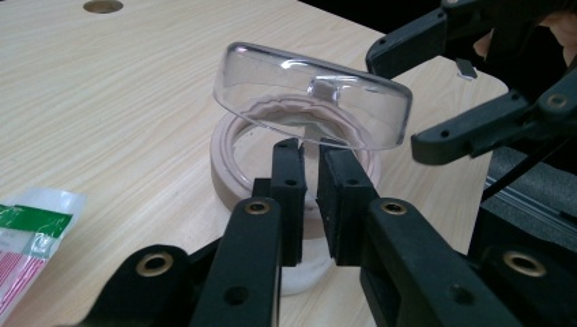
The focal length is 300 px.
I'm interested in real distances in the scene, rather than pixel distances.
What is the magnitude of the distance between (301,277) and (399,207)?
0.371 ft

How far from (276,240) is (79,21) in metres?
0.45

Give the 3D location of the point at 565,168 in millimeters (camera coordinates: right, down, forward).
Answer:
(1062, 17, 1125)

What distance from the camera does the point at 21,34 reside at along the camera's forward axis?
33.7 centimetres

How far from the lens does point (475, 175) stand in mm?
273

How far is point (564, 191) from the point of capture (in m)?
1.12

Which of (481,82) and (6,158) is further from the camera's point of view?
(481,82)

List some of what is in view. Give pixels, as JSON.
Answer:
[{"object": "clear hinged lid", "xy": [313, 93]}]

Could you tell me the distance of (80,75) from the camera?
0.30 meters

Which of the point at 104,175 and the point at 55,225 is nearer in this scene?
the point at 55,225

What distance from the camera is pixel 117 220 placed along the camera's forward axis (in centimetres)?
20.1

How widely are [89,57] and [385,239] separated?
0.38 m

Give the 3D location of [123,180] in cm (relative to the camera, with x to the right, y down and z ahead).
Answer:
(-12.5, 1.3, 22.2)

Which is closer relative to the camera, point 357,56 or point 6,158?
point 6,158

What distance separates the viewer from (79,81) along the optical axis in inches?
11.57

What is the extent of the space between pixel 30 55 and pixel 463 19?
40.1 centimetres

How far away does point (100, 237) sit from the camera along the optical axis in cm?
19.1

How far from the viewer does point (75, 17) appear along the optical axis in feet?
1.24
